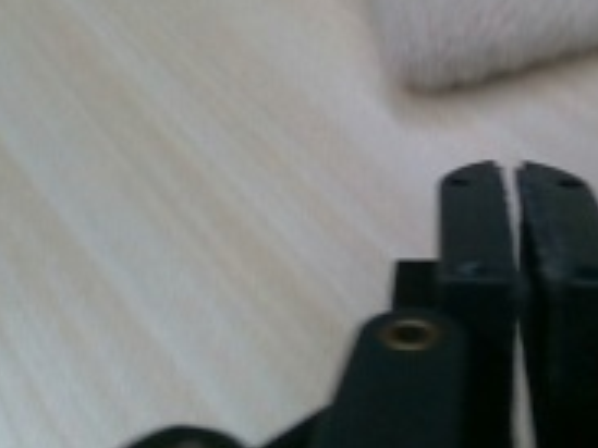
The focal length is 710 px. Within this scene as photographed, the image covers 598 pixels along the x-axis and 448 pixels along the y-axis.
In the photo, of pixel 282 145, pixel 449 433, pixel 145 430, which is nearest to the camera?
pixel 449 433

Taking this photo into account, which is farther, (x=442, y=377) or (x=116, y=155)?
(x=116, y=155)

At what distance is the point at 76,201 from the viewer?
0.17 meters

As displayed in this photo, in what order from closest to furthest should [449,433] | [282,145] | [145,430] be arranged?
[449,433], [145,430], [282,145]

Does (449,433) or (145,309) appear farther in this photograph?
(145,309)

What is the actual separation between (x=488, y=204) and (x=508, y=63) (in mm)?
76

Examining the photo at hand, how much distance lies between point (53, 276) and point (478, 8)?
0.11 metres

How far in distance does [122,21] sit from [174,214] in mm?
62

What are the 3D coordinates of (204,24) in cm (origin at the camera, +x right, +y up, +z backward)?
(-2.3, 5.1, -18.5)

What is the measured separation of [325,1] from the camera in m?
0.18

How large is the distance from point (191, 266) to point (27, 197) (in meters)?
0.04

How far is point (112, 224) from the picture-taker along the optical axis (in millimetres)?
165

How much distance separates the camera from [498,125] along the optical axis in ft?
0.50

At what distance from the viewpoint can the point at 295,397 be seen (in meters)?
0.14

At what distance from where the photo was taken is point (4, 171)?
17.8 cm

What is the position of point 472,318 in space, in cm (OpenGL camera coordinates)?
(1.8, -1.0, -7.5)

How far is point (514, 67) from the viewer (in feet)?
0.51

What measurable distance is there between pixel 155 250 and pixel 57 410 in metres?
0.04

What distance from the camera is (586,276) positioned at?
0.07m

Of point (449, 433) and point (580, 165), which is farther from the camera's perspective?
point (580, 165)

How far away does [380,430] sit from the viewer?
59 millimetres

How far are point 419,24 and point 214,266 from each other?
69mm

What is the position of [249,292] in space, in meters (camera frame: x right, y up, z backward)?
(-0.009, -0.014, -0.150)
